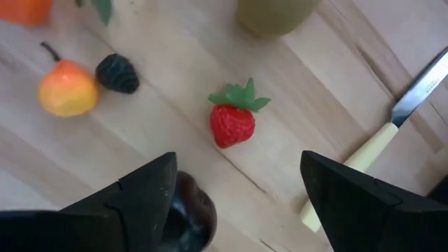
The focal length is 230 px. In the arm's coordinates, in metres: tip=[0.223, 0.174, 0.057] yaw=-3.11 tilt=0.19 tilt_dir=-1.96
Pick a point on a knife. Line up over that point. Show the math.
Knife: pixel (381, 133)
Where the gripper would land: (234, 141)
Error right in the image ≈ 0.125 m
Error up in the image ≈ -0.003 m
Image right, in the arm's axes = (cos(yaw), sin(yaw)) = (cos(-3.11), sin(-3.11)) = (-1.000, -0.032)
Image up, in the arm's axes = (-sin(yaw), cos(yaw)) = (0.032, -1.000)
Move = error right · image right + error up · image up = 0.125 · (-1.000, -0.032) + (-0.003) · (0.032, -1.000) = (-0.125, -0.001) m
Target = tip + move = (0.223, 0.174) + (-0.125, -0.001) = (0.098, 0.173) m
Distance to move = √((-0.125)² + (-0.001)²) = 0.125 m
Lined up before moving (within 0.02 m)? 0.125 ≥ 0.02, so no
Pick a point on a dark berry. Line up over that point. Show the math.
Dark berry: pixel (117, 73)
Where the gripper would land: (234, 141)
Error right in the image ≈ -0.073 m
Error up in the image ≈ 0.043 m
Image right, in the arm's axes = (cos(yaw), sin(yaw)) = (cos(-3.11), sin(-3.11)) = (-1.000, -0.032)
Image up, in the arm's axes = (-sin(yaw), cos(yaw)) = (0.032, -1.000)
Move = error right · image right + error up · image up = -0.073 · (-1.000, -0.032) + 0.043 · (0.032, -1.000) = (0.074, -0.041) m
Target = tip + move = (0.223, 0.174) + (0.074, -0.041) = (0.297, 0.133) m
Distance to move = √(0.074² + (-0.041)²) = 0.085 m
Lined up before moving (within 0.02 m)? 0.085 ≥ 0.02, so no
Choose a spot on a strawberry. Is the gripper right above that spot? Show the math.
Strawberry: pixel (233, 120)
Where the gripper would land: (234, 141)
Error right in the image ≈ -0.001 m
Error up in the image ≈ 0.013 m
Image right, in the arm's axes = (cos(yaw), sin(yaw)) = (cos(-3.11), sin(-3.11)) = (-1.000, -0.032)
Image up, in the arm's axes = (-sin(yaw), cos(yaw)) = (0.032, -1.000)
Move = error right · image right + error up · image up = -0.001 · (-1.000, -0.032) + 0.013 · (0.032, -1.000) = (0.001, -0.013) m
Target = tip + move = (0.223, 0.174) + (0.001, -0.013) = (0.224, 0.161) m
Distance to move = √(0.001² + (-0.013)²) = 0.013 m
Lined up (within 0.02 m)? 0.013 < 0.02, so yes
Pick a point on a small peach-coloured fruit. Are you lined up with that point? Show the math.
Small peach-coloured fruit: pixel (66, 87)
Where the gripper would land: (234, 141)
Error right in the image ≈ -0.100 m
Error up in the image ≈ 0.035 m
Image right, in the arm's axes = (cos(yaw), sin(yaw)) = (cos(-3.11), sin(-3.11)) = (-1.000, -0.032)
Image up, in the arm's axes = (-sin(yaw), cos(yaw)) = (0.032, -1.000)
Move = error right · image right + error up · image up = -0.100 · (-1.000, -0.032) + 0.035 · (0.032, -1.000) = (0.101, -0.032) m
Target = tip + move = (0.223, 0.174) + (0.101, -0.032) = (0.324, 0.142) m
Distance to move = √(0.101² + (-0.032)²) = 0.106 m
Lined up (within 0.02 m)? 0.106 ≥ 0.02, so no
